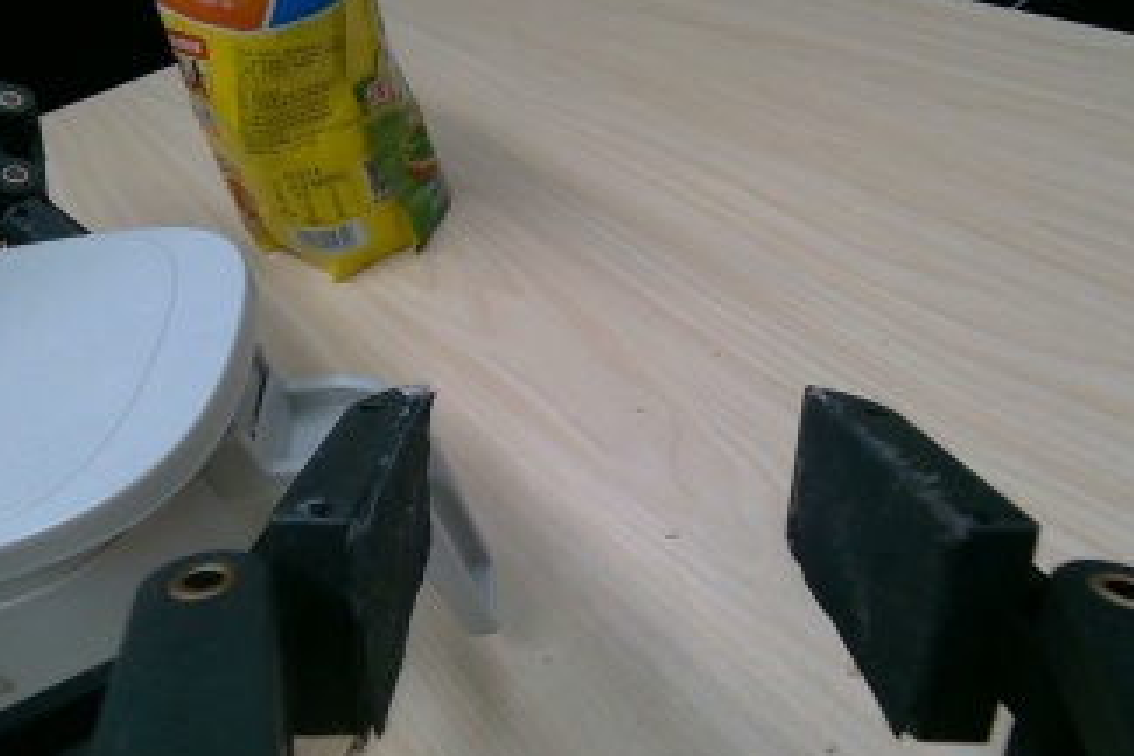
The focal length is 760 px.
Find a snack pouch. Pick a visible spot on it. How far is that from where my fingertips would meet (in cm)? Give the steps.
Where the fingertips would meet: at (598, 429), depth: about 11.2 cm
Snack pouch: at (306, 103), depth: about 27.0 cm
Ahead = object depth - fingertip depth = 27.0 - 11.2 = 15.8 cm
Right of the fingertips: about -9.1 cm
Down from the fingertips: about -10.7 cm
Distance = sqrt(ahead^2 + right^2 + down^2) = sqrt(15.8^2 + (-9.1)^2 + (-10.7)^2) = 21.1 cm
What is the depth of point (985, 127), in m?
0.340
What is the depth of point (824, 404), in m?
0.094
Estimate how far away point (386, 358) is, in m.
0.282
